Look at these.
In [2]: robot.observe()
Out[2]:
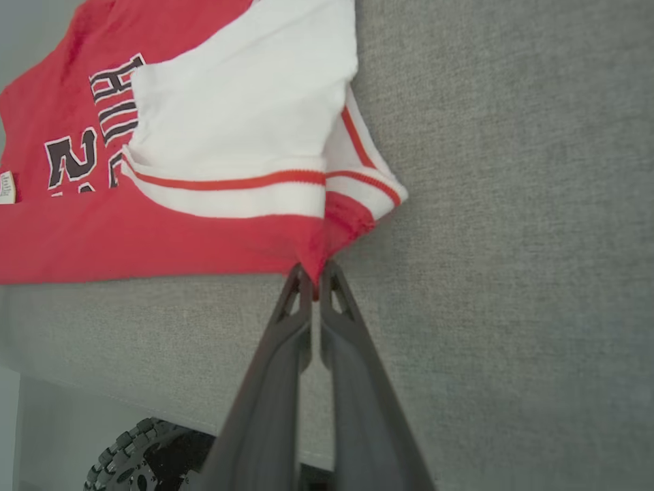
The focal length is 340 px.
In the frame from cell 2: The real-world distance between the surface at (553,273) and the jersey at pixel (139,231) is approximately 7.7 in.
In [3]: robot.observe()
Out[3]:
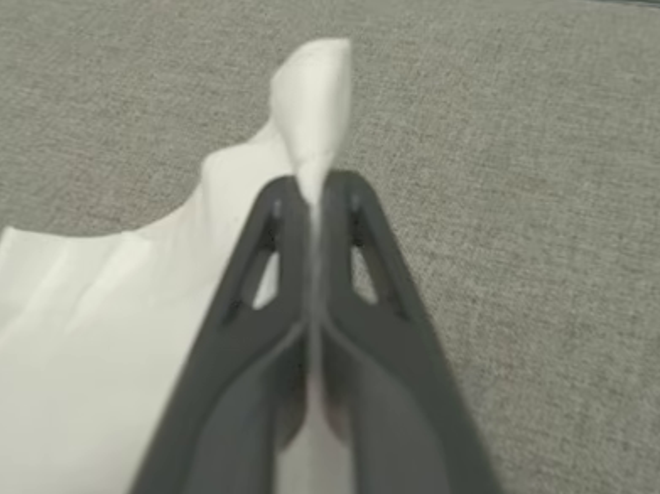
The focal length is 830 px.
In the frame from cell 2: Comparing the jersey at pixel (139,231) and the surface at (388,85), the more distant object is the jersey at pixel (139,231).
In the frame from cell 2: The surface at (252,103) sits 5.9 in from the camera.
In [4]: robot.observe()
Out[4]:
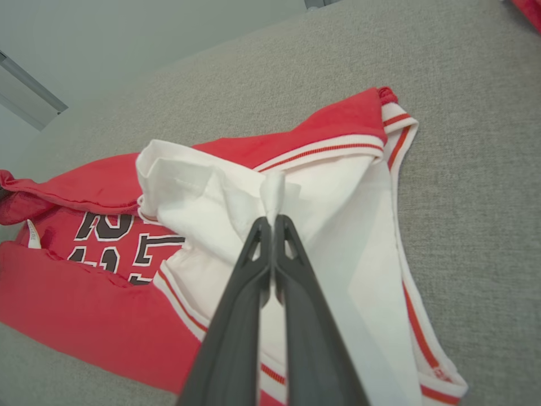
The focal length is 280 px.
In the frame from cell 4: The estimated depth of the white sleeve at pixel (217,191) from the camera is 6.0 in.
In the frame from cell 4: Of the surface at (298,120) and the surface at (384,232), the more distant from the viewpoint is the surface at (298,120).
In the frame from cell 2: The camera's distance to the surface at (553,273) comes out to 4.5 in.
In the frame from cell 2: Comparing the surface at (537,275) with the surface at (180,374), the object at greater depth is the surface at (180,374).
